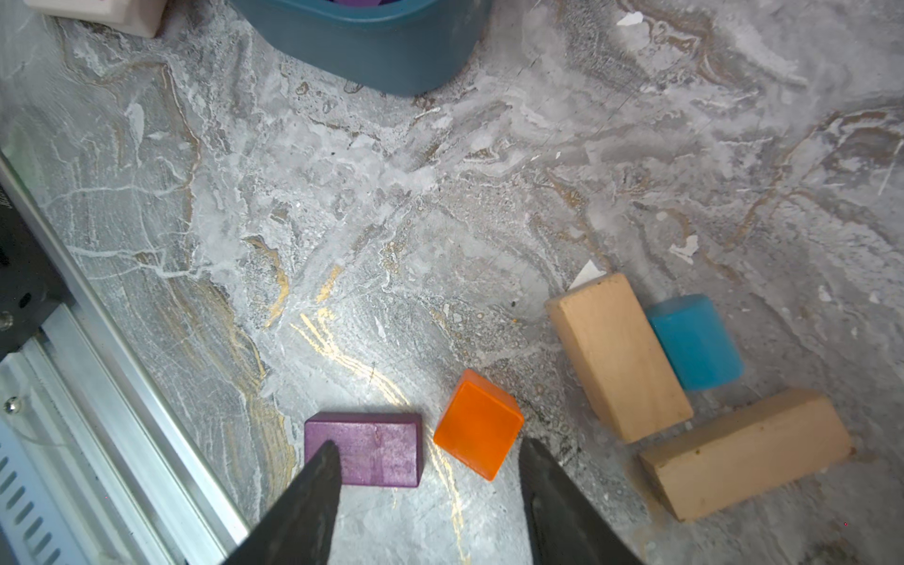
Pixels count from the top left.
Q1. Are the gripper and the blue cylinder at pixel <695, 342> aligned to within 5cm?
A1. No.

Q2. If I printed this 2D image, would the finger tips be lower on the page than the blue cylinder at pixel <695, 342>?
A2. Yes.

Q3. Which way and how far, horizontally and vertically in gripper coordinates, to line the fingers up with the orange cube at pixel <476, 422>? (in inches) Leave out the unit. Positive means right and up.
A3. [0.7, -0.9]

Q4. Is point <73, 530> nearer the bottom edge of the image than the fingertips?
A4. Yes.

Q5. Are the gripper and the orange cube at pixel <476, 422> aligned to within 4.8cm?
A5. Yes.

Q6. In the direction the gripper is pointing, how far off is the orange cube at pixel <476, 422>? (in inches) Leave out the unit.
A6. 1.3

